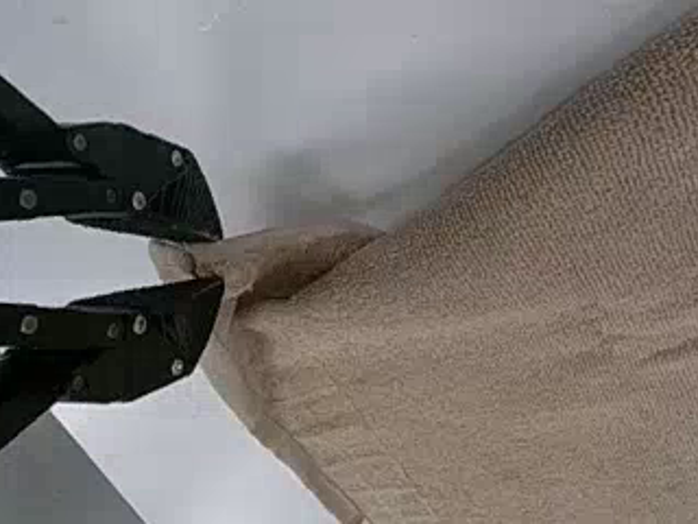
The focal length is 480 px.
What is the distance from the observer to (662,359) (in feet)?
0.654

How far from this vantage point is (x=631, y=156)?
0.524 ft

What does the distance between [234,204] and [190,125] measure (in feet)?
0.129

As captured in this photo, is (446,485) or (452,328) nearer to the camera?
(452,328)

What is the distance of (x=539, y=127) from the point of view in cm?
16.7

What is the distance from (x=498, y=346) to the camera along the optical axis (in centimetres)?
21.9

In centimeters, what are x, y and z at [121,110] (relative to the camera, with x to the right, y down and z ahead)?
(-10.3, -6.9, 22.1)

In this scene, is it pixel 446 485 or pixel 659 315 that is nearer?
pixel 659 315

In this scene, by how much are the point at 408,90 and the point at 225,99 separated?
0.079 m

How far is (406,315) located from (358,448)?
0.115m

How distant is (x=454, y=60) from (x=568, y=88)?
41 mm

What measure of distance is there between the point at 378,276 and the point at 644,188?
0.110 m

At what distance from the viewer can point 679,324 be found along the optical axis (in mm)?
188

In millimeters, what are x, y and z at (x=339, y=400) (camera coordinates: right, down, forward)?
(-5, 78, 269)

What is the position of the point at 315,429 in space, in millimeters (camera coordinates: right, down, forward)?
(-20, 100, 286)

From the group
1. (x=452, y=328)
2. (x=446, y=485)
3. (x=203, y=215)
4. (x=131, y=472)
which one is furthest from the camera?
(x=131, y=472)

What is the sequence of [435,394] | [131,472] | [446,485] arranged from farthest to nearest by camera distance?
[131,472]
[446,485]
[435,394]

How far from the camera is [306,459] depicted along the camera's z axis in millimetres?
300

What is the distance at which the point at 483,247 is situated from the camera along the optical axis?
0.191 m

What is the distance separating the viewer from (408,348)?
234 millimetres

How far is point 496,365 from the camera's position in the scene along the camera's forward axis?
0.742 feet

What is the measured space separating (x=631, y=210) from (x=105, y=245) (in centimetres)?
25.9

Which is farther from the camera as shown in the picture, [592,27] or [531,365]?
[531,365]
